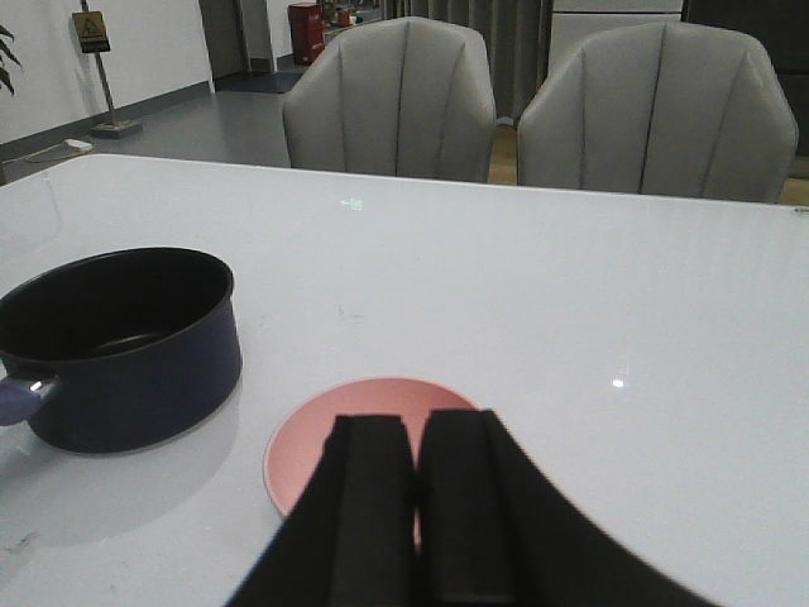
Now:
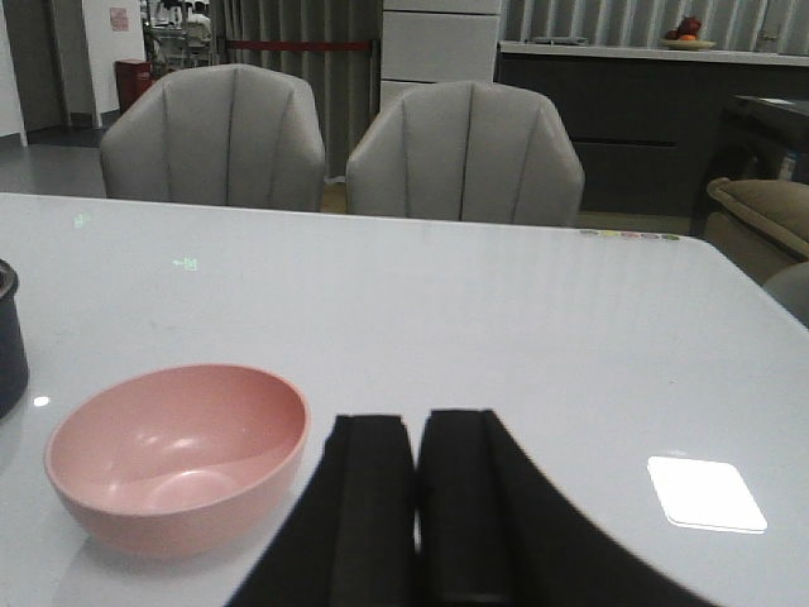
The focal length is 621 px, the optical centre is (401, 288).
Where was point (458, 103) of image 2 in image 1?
[646, 49]
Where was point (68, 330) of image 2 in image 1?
[268, 314]
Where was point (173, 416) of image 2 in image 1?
hidden
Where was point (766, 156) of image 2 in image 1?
out of view
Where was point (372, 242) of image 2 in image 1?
[548, 219]
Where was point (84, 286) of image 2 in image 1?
[278, 266]
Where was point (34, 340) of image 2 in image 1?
[241, 323]
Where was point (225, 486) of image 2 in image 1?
hidden
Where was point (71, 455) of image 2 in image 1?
[285, 465]
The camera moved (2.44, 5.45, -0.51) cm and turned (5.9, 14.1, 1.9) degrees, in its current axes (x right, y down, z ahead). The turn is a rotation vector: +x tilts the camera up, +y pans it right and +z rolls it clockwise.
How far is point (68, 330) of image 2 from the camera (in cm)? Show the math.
Same point in image 1: (268, 314)
Lens distortion: small
Corrected for the turn = (268, 314) rotated by (-5.9, -14.1, -1.9) degrees = (95, 392)
Disparity in y = 392 − 330 = 62 px
Pixels from centre = 392 − 288 = 104 px
Depth = (focal length × move down − pixels from centre × move ahead) / disparity = (621 × 5.45 − 104 × (-0.51)) / 62 = (3384.45 − (-53.04)) / 62 = 3437.49 / 62 = 55.4 cm
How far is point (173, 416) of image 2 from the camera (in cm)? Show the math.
Same point in image 1: hidden, so can't triangulate
Depth by eye ≈ 38.9 cm
